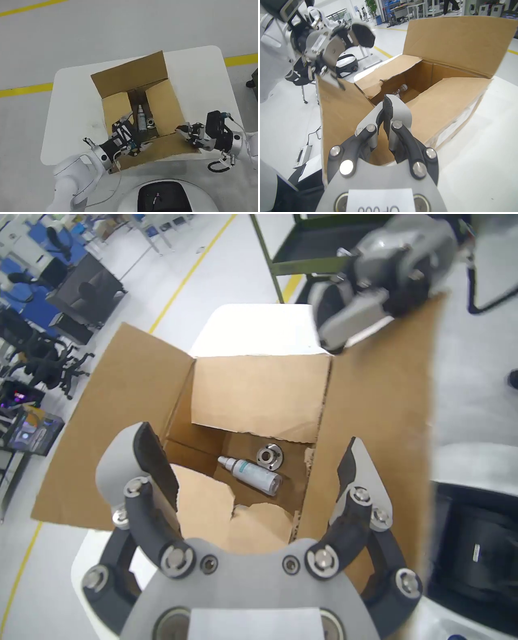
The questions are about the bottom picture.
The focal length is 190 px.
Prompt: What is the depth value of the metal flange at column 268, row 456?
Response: About 15.1in from the camera.

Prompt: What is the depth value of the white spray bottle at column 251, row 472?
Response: About 14.3in from the camera.

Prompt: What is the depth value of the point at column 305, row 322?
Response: About 19.0in from the camera.

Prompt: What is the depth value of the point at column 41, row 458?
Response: About 85.9in from the camera.

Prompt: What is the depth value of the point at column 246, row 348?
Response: About 21.0in from the camera.

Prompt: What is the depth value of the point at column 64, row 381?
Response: About 95.0in from the camera.

